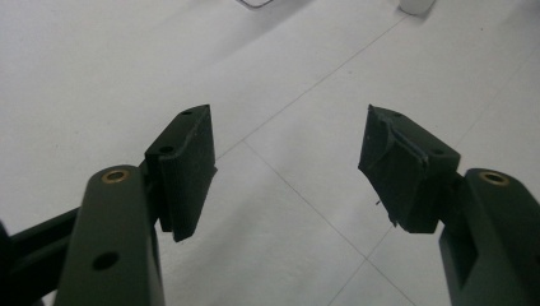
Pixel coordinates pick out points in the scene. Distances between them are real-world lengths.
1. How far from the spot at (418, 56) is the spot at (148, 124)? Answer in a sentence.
The actual distance between the spot at (148, 124) and the spot at (418, 56) is close to 19.8 cm.
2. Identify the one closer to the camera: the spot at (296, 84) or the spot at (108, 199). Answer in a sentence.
Looking at the spot at (296, 84) and the spot at (108, 199), what sits nearer the lens is the spot at (108, 199).
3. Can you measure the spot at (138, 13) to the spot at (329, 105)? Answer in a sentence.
The segment joining the spot at (138, 13) and the spot at (329, 105) has a length of 17.0 cm.
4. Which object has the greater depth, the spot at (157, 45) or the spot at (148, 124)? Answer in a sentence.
Of the pair the spot at (157, 45) and the spot at (148, 124), the one farther out is the spot at (157, 45).
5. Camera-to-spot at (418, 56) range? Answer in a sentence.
In camera coordinates, the spot at (418, 56) has a depth of 20.7 cm.
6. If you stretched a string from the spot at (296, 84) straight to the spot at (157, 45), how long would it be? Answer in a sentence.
As the crow flies, the spot at (296, 84) to the spot at (157, 45) is 10.7 cm.
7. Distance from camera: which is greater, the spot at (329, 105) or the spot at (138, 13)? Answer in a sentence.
Between the spot at (329, 105) and the spot at (138, 13), the greater distance from the camera belongs to the spot at (138, 13).
